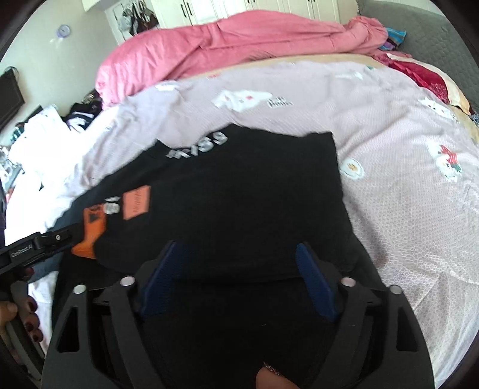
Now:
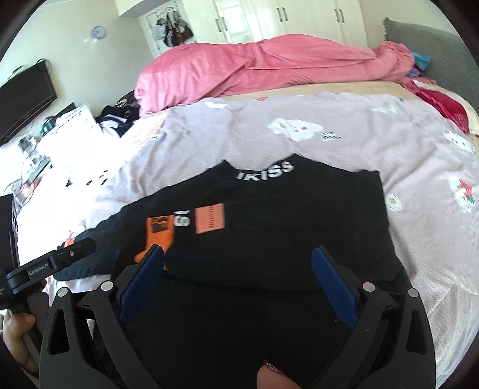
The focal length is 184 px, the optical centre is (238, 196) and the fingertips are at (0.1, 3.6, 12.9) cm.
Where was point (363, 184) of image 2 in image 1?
[310, 148]
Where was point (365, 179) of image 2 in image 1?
[313, 142]
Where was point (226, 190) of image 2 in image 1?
[155, 171]
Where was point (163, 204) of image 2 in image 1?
[102, 193]
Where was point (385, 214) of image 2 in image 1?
[340, 183]
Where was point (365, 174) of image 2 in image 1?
[315, 138]
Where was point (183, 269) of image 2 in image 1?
[111, 258]
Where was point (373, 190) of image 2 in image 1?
[323, 154]
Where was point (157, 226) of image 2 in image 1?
[92, 217]
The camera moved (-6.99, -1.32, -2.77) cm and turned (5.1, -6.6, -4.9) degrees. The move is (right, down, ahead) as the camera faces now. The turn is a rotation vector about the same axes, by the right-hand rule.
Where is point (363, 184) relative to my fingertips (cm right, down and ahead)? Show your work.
In image 1: (310, 148)
Lens distortion: too large to triangulate
Estimated depth ≈ 22.2 cm
Right of the camera ≈ 18.3 cm
Down from the camera ≈ -1.7 cm
Offset = (right, down, depth) - fingertips = (18.3, -1.7, 22.2) - (0.1, 3.6, 12.9) = (18.2, -5.3, 9.3) cm
Between the fingers? no
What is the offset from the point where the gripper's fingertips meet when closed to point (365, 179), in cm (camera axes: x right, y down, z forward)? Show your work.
In image 1: (313, 142)
Lens distortion: too large to triangulate
Estimated depth ≈ 22.7 cm
Right of the camera ≈ 19.1 cm
Down from the camera ≈ -2.7 cm
Offset = (right, down, depth) - fingertips = (19.1, -2.7, 22.7) - (0.1, 3.6, 12.9) = (19.0, -6.3, 9.8) cm
Between the fingers? no
